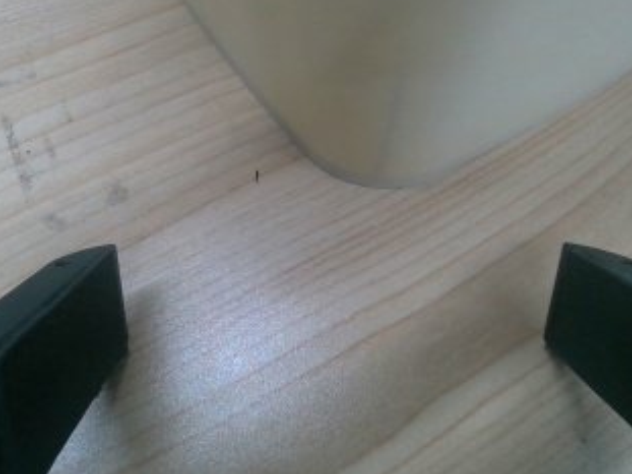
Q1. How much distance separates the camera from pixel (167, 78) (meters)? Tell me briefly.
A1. The depth is 0.145 m.

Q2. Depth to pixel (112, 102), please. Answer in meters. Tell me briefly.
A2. The camera is 0.139 m from pixel (112, 102).

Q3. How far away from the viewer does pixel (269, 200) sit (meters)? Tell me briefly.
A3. Depth: 0.128 m.

